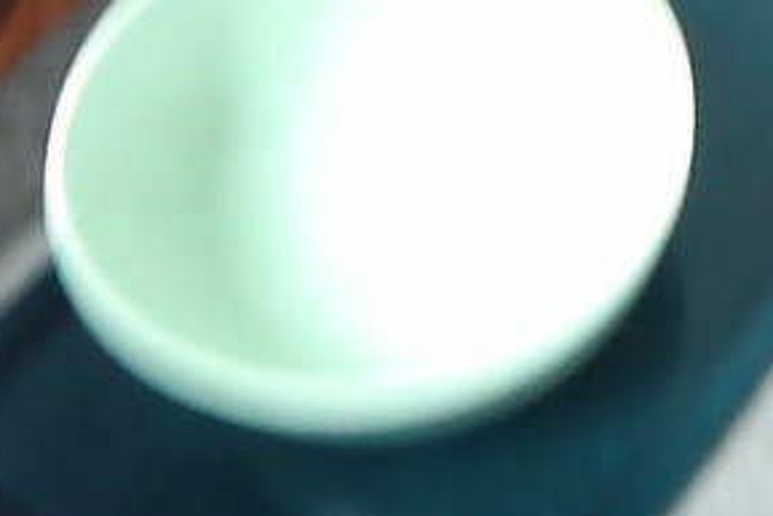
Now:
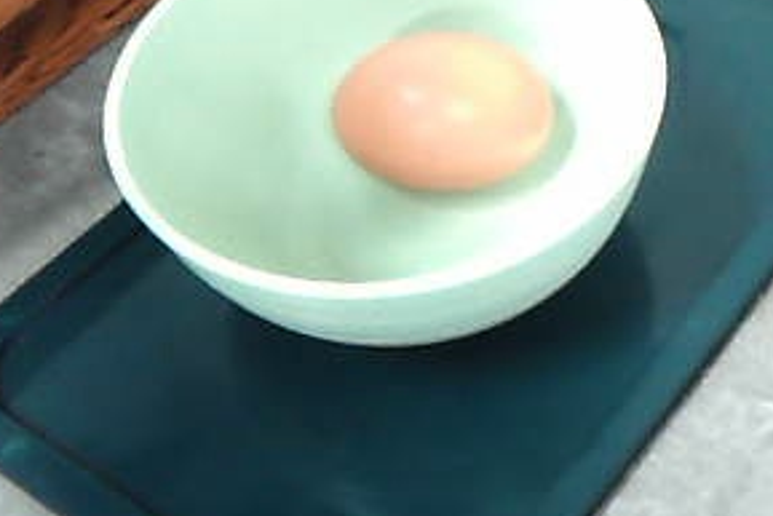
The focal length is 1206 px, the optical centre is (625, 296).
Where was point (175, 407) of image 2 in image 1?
[147, 474]
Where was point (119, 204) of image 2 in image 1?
hidden
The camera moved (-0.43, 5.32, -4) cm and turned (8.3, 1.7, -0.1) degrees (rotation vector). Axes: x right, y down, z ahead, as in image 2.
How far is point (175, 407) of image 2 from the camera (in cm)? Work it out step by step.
In image 1: (147, 474)
Lens distortion: small
Corrected for the turn = (147, 474) rotated by (-8.3, -1.7, 0.1) degrees = (88, 660)
Disparity in y = 660 - 407 = 253 px
Pixels from centre = 660 - 296 = 364 px
Depth = (focal length · move down - pixels from centre · move ahead) / disparity = (1206 · 5.32 - 364 · (-4)) / 253 = (6415.92 - (-1456)) / 253 = 7871.92 / 253 = 31.1 cm
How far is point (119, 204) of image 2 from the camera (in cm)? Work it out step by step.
In image 1: hidden, so can't triangulate
Depth ≈ 34.8 cm
